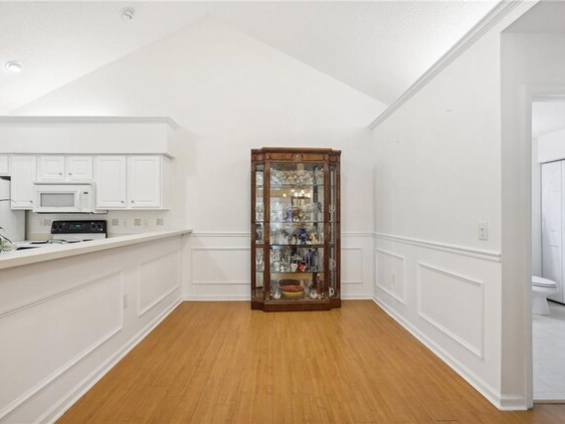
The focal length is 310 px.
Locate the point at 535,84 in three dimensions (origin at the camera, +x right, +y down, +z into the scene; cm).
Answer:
(164, -83, 203)

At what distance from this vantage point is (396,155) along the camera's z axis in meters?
3.63

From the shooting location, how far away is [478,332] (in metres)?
2.20

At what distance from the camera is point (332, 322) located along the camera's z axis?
3477 millimetres

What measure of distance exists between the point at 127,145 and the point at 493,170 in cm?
396

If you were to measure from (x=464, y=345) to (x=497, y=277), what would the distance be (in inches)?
26.1

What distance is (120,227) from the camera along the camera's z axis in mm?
4249

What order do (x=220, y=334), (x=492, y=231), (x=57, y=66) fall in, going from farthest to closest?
(x=57, y=66), (x=220, y=334), (x=492, y=231)

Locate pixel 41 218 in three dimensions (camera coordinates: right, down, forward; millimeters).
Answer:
(-3321, 90, 4188)

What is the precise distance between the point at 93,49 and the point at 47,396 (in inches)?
153

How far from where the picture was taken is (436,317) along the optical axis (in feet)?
9.04

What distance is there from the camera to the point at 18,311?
1.55 m

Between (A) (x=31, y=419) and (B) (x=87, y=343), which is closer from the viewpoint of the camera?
(A) (x=31, y=419)

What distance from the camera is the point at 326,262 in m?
4.07

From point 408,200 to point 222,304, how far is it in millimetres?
2718

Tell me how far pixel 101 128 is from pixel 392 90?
12.3ft

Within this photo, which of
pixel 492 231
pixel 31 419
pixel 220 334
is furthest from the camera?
pixel 220 334

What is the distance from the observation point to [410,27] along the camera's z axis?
111 inches

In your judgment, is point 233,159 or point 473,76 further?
point 233,159

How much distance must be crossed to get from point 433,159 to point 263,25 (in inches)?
107

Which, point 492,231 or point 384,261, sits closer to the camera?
point 492,231

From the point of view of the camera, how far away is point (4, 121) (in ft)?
12.8

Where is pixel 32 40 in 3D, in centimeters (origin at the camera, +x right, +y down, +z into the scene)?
(-274, -188, 334)
